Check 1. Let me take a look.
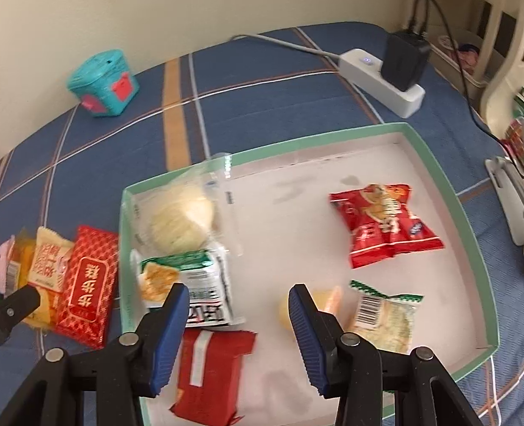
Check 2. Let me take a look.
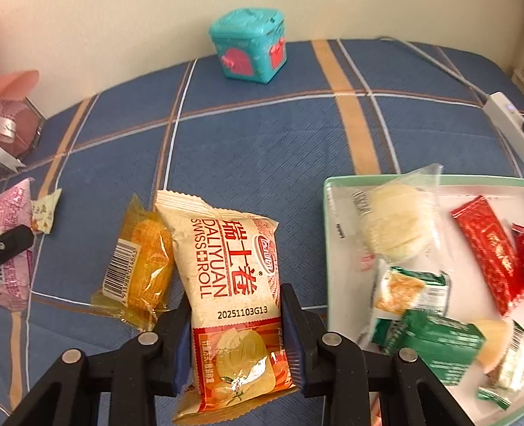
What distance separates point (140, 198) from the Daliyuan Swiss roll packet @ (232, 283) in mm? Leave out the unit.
203

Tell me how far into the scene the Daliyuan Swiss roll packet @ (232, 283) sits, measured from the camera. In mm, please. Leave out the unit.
97

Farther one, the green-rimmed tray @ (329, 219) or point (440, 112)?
point (440, 112)

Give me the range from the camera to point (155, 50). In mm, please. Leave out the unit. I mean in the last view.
348

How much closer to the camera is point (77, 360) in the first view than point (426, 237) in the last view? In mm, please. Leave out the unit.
94

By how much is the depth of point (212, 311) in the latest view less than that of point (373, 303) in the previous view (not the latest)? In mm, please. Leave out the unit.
73

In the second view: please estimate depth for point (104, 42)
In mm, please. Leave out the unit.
310

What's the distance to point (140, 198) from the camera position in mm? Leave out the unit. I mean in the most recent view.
257

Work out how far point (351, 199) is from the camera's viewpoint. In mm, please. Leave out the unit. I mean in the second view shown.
197

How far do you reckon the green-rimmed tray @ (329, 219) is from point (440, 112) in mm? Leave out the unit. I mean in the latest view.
227

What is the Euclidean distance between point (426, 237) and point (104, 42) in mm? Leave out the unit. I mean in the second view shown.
506

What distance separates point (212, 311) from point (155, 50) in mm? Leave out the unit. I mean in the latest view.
432

